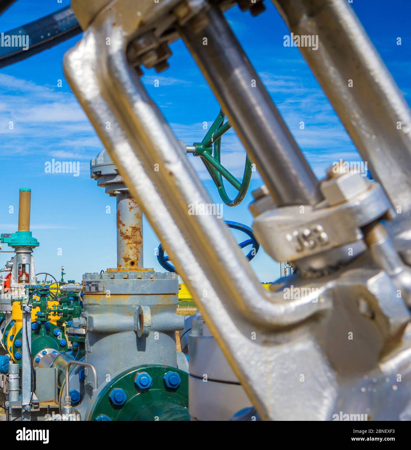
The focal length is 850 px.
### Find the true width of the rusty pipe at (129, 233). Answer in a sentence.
Side to side, the width of the rusty pipe at (129, 233) is about 0.4 feet.

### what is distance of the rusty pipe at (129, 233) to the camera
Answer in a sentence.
The camera is separated from the rusty pipe at (129, 233) by 14.7 feet.

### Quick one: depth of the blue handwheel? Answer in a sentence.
In camera coordinates, the blue handwheel has a depth of 13.9 feet.

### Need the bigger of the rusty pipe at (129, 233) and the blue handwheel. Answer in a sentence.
Taking the rusty pipe at (129, 233) and the blue handwheel at their real sizes, the bigger is the blue handwheel.

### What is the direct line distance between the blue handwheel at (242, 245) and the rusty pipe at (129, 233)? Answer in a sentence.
Going straight from the blue handwheel at (242, 245) to the rusty pipe at (129, 233) covers 2.0 feet.

